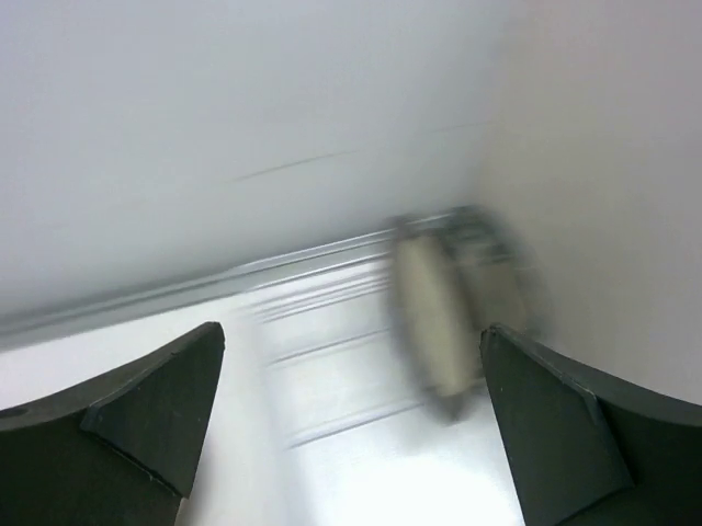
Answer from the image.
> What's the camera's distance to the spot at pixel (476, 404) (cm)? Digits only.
52.0
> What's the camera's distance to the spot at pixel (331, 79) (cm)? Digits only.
47.9
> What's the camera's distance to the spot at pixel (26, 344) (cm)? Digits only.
56.4
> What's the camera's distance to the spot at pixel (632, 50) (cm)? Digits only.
36.9
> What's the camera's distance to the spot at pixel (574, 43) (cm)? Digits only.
42.4
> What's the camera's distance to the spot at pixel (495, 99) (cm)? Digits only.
56.8
